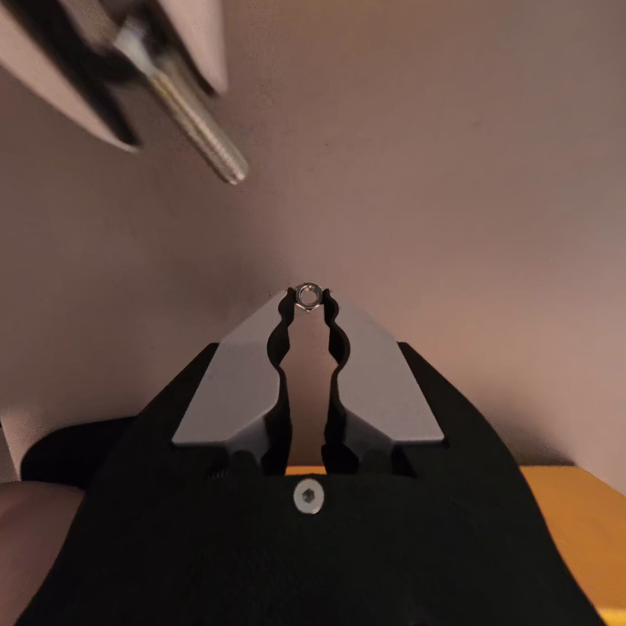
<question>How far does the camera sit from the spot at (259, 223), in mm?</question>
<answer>204 millimetres.</answer>
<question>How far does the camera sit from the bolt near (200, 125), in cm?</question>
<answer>6.6 centimetres.</answer>
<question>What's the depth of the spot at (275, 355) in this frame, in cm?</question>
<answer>9.9 centimetres.</answer>
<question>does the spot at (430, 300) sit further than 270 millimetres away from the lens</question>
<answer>No.</answer>
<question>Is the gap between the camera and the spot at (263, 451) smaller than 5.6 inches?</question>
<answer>Yes.</answer>
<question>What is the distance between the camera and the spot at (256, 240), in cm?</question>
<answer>20.6 centimetres.</answer>
